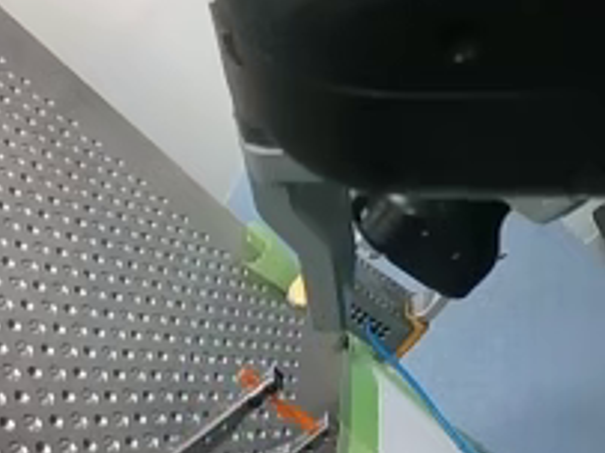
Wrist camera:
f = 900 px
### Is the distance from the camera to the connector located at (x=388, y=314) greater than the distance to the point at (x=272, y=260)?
nope

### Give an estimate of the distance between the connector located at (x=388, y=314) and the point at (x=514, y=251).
28.3 inches

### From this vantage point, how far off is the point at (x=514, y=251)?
44.2 inches

